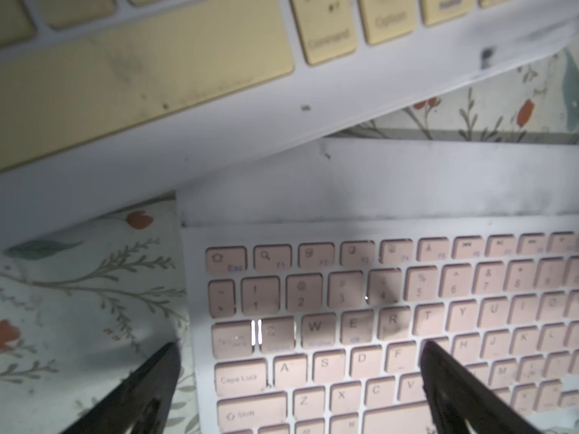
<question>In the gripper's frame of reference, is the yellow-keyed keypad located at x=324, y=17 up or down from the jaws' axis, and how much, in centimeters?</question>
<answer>up by 10.2 centimeters</answer>
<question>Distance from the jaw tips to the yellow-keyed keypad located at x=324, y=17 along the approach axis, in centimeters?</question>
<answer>1.2 centimeters</answer>
